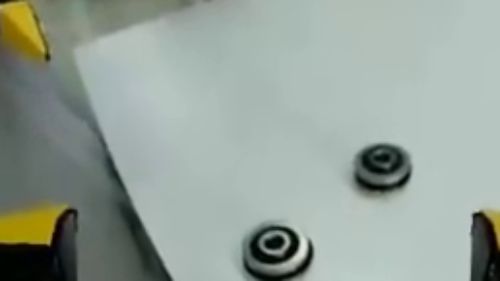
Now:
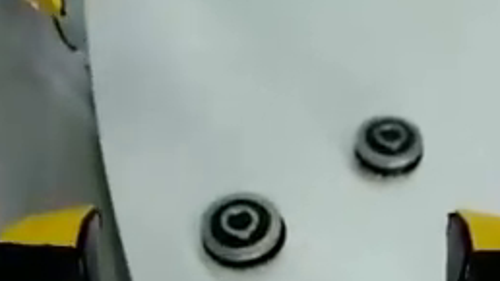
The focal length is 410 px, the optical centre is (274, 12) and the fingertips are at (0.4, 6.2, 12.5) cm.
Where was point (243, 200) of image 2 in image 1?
[274, 226]
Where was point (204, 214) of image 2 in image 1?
[243, 241]
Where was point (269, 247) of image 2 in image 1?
[301, 261]
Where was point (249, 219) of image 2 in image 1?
[282, 241]
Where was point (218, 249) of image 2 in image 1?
[258, 267]
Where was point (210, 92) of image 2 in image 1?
[219, 142]
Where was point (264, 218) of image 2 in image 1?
[294, 238]
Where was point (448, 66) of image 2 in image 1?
[424, 94]
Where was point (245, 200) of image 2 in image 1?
[276, 226]
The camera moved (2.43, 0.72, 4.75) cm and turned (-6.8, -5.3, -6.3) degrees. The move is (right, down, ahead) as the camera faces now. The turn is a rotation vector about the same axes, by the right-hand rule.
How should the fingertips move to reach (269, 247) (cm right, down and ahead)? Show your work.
Match in image 1: (301, 261)
Lens distortion: large, but it mostly cancels out here
Without the rotation = (301, 261) rotated by (6.8, 5.3, 6.3) degrees = (313, 203)
Shift in x = 313 - 269 = 44 px
Pixels from centre = 313 - 274 = 39 px
Depth = (focal length * move right - pixels from centre * move ahead) / shift = (410 * 2.43 - 39 * 4.75) / 44 = (996.3 - 185.25) / 44 = 811.05 / 44 = 18.4 cm
Right of the camera ~ -0.2 cm
Down from the camera ~ 11.9 cm
From the fingertips = (right, down, depth) - fingertips = (-0.2, 11.9, 18.4) - (0.4, 6.2, 12.5) = (-0.6, 5.7, 5.9) cm
Between the fingers? no
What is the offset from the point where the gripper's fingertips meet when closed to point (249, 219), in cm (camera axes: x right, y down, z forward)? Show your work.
Match in image 1: (282, 241)
Lens distortion: large, but it mostly cancels out here
Without the rotation = (282, 241) rotated by (6.8, 5.3, 6.3) degrees = (297, 183)
Shift in x = 297 - 249 = 48 px
Pixels from centre = 297 - 274 = 23 px
Depth = (focal length * move right - pixels from centre * move ahead) / shift = (410 * 2.43 - 23 * 4.75) / 48 = (996.3 - 109.25) / 48 = 887.05 / 48 = 18.5 cm
Right of the camera ~ -1.2 cm
Down from the camera ~ 10.3 cm
From the fingertips = (right, down, depth) - fingertips = (-1.2, 10.3, 18.5) - (0.4, 6.2, 12.5) = (-1.6, 4.1, 6.0) cm
Between the fingers? no
